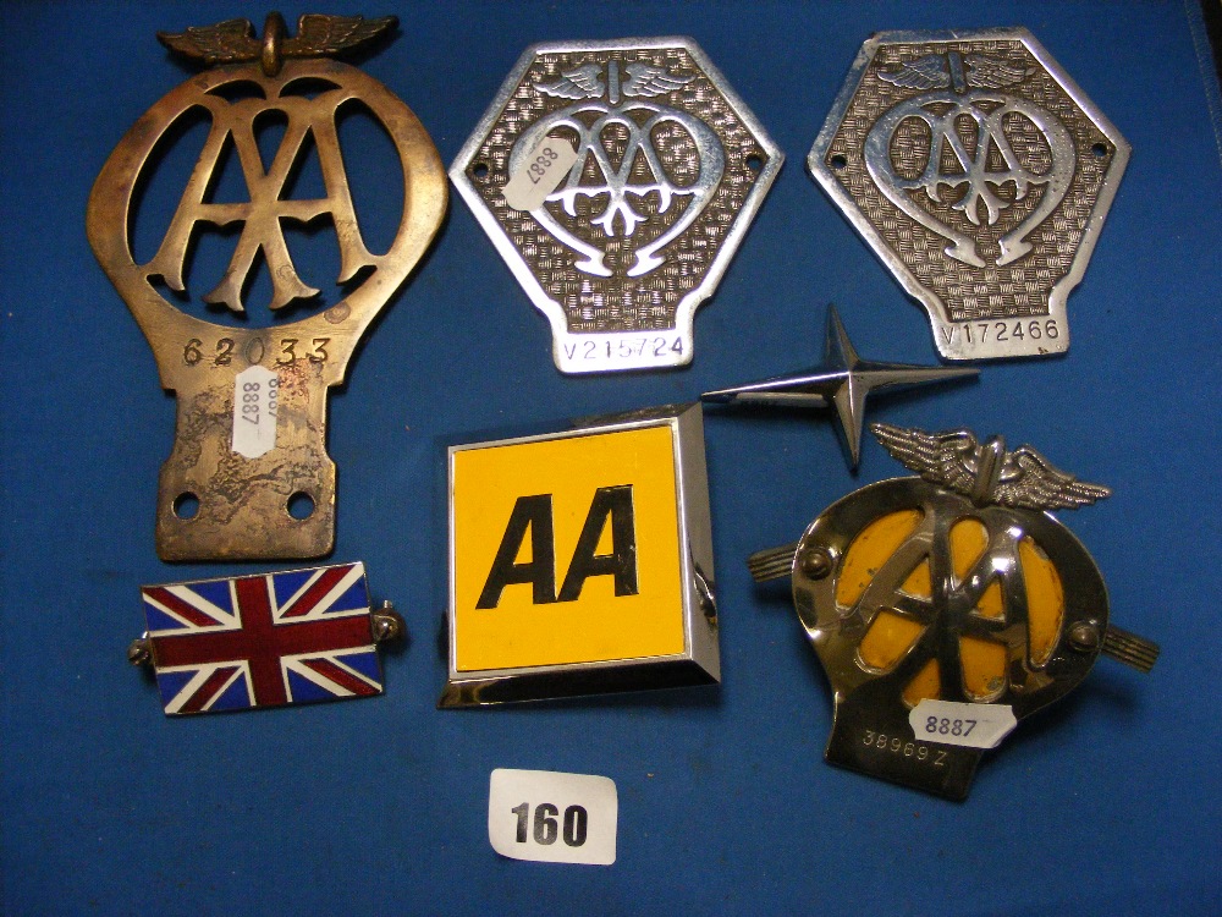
Q1. Say the depth of the brass aa badge located at column 278, row 362. Round it.
A1. 37 cm

Q2. The chrome hexagonal aa badge located at column 616, row 192 less wide than 6 cm? (yes/no)
A2. no

Q3. In the real world, how wide is the yellow square aa badge located at column 581, row 561? Round it.
A3. 8 cm

